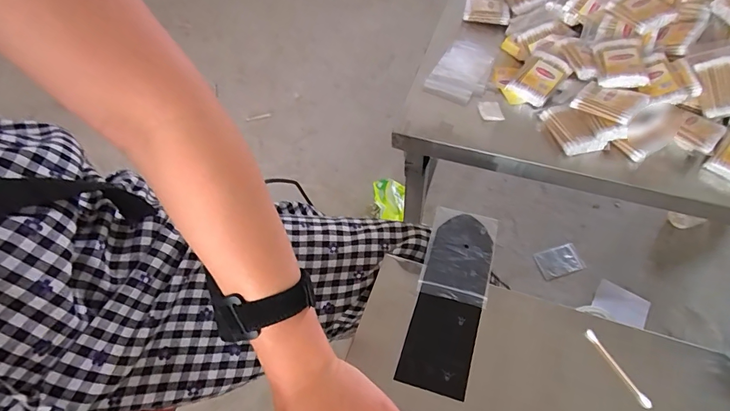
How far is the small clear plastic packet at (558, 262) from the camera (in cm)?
92.9
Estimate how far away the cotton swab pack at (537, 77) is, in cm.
54.7
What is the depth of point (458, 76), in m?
0.573
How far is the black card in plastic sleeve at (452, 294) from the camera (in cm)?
38.7
